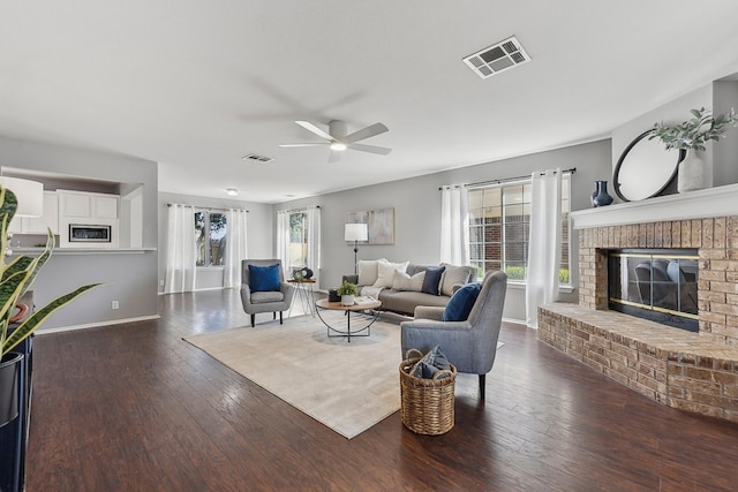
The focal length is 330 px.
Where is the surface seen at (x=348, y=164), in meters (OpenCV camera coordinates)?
(-0.33, -1.33, 5.41)

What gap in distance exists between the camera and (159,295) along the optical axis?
7.62m

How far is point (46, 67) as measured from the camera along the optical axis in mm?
2457

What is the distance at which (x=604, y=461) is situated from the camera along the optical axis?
1.80m

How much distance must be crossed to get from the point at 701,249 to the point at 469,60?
8.07 feet

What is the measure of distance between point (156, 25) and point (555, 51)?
2.57 m

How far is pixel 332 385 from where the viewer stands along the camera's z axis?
2.73 m

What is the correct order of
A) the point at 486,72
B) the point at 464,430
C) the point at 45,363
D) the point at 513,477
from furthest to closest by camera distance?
1. the point at 45,363
2. the point at 486,72
3. the point at 464,430
4. the point at 513,477

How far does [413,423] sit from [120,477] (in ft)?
5.19

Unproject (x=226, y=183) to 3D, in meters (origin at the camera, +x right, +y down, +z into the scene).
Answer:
(-2.97, -1.30, 6.95)

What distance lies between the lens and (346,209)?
25.3 feet

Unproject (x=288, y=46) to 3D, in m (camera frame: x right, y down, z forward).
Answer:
(-0.53, -1.32, 2.21)

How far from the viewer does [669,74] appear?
2643 mm

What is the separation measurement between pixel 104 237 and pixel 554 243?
6930 millimetres

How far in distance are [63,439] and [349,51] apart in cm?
303

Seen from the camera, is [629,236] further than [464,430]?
Yes

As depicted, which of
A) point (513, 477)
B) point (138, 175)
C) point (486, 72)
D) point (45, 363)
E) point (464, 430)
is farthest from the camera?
point (138, 175)

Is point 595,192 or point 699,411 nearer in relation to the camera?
point 699,411

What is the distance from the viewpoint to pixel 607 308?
3832mm

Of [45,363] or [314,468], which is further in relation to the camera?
[45,363]

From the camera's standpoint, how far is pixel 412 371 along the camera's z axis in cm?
217

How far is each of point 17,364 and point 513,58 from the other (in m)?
3.00

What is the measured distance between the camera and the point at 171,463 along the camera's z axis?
1788 millimetres
